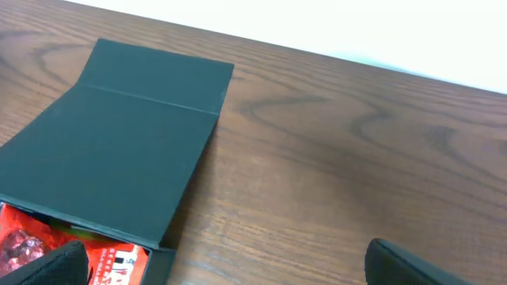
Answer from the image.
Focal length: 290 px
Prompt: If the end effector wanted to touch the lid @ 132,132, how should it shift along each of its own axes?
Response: 4.2in to the left, 1.6in down and 9.5in forward

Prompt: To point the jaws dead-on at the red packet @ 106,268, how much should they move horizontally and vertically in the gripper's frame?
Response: 4.1in to the left and 4.8in down

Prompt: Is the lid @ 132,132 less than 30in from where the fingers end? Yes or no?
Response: yes

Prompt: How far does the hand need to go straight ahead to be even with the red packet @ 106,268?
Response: 4.5in

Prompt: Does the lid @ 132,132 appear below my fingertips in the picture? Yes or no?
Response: no

